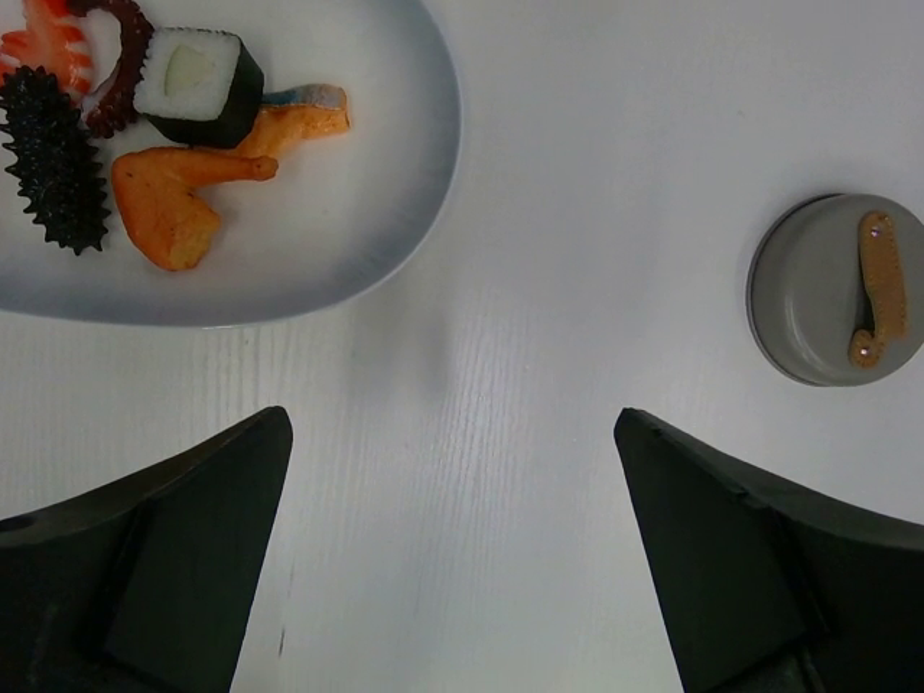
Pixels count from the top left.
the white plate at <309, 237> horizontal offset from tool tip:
Left by 7.2 cm
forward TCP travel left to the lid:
13.2 cm
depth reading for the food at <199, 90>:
22.4 cm
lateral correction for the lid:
Right by 19.8 cm
